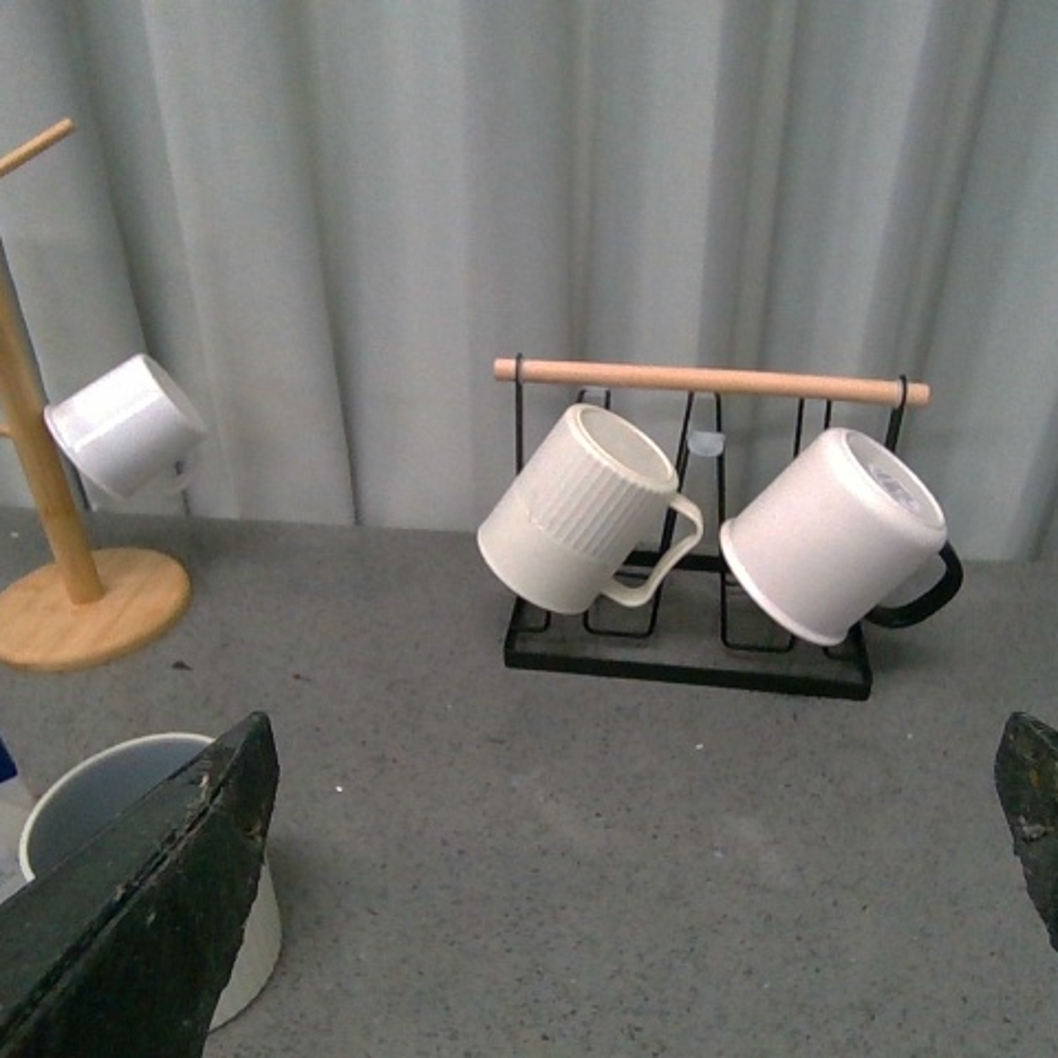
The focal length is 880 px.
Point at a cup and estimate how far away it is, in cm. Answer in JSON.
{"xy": [598, 486], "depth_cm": 46.2}
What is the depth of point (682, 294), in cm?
58.7
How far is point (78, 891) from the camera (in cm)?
6.9
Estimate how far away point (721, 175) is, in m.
0.545
